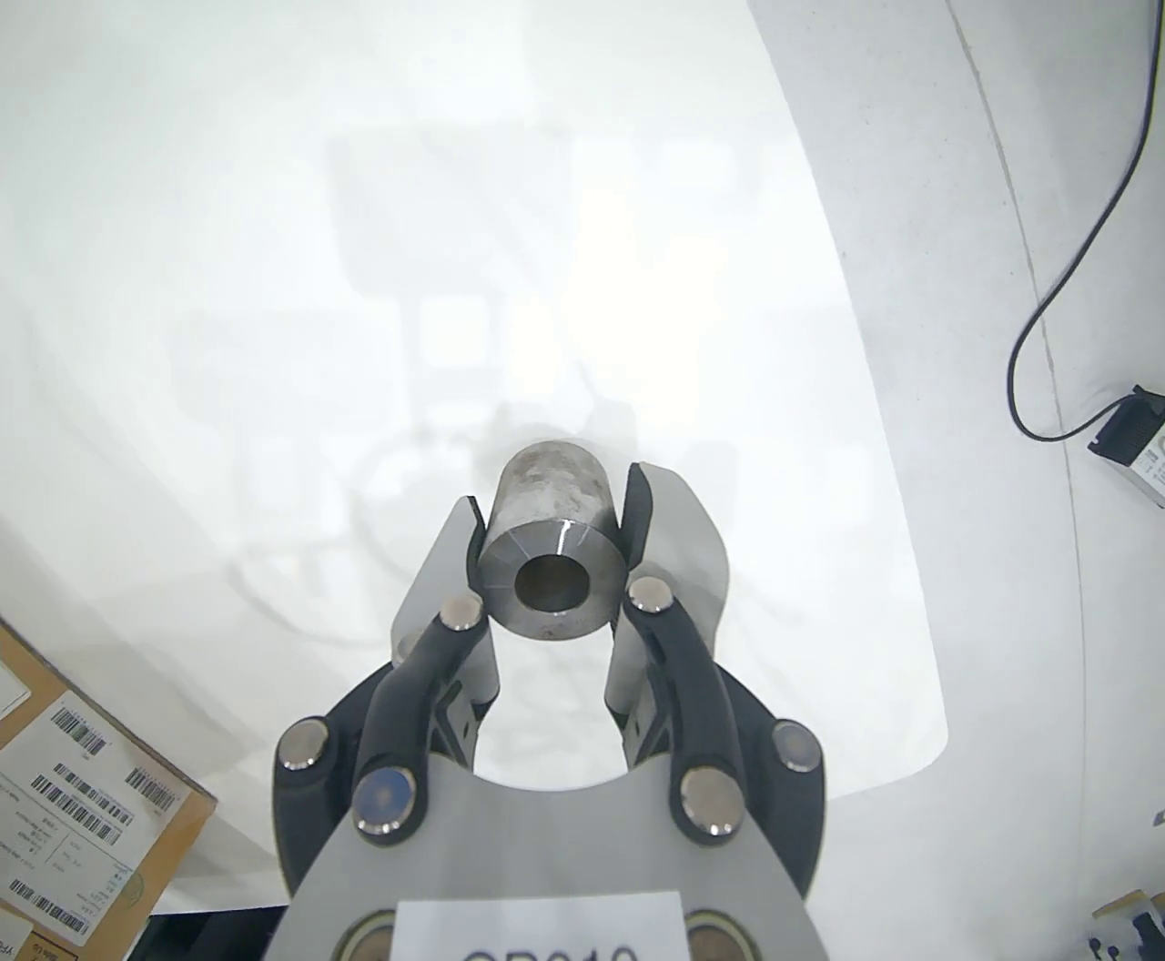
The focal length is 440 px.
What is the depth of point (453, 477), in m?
0.160
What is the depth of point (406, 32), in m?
0.102
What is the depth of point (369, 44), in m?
0.104
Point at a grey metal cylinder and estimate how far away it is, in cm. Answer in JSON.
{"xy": [552, 569], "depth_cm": 10.3}
